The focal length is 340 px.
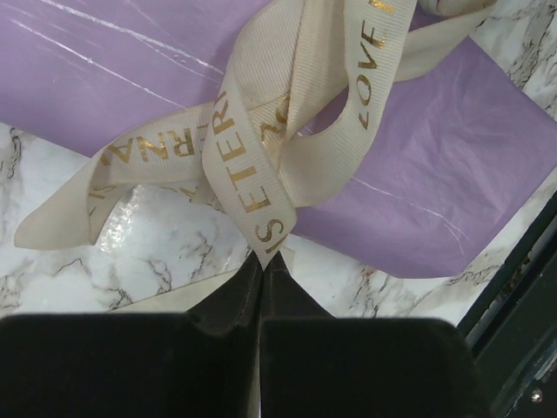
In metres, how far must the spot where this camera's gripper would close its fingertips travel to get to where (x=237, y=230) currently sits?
0.049

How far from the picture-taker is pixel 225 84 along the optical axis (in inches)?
4.12

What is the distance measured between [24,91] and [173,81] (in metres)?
0.043

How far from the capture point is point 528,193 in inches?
6.72

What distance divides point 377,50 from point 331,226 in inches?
2.75

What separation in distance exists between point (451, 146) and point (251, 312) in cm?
13.0

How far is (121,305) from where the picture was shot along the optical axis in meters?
0.193

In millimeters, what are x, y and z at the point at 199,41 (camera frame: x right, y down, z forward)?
(-25, -53, 104)

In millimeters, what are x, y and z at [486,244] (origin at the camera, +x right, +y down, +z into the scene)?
(104, 16, 171)

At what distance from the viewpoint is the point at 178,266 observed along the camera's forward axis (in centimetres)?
19.3

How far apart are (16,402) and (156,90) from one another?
96mm

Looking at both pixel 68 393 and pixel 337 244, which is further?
pixel 337 244

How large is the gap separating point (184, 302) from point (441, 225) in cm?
14.6

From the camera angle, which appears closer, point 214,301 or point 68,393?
point 68,393

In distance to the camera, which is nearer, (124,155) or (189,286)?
(124,155)

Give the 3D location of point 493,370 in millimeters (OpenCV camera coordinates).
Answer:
(172, 127, 273)

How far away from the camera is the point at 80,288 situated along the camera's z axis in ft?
0.608

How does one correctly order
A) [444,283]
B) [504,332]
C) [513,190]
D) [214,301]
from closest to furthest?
1. [214,301]
2. [513,190]
3. [444,283]
4. [504,332]

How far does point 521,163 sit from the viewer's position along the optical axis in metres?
0.168

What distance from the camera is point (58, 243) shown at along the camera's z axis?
0.415ft

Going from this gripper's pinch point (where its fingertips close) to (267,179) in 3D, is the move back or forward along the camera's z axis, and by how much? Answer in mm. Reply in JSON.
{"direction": "back", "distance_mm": 44}

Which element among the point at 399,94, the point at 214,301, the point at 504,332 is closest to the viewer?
the point at 214,301

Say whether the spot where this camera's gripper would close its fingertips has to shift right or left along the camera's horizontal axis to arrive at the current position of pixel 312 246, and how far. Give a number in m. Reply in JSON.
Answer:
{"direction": "right", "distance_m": 0.025}

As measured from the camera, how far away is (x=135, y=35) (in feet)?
0.325

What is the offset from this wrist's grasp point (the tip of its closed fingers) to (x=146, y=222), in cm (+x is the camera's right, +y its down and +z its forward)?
(-6.5, -1.4, 3.3)

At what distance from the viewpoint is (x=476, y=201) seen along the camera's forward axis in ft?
0.537

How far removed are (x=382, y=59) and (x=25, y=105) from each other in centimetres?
11.1
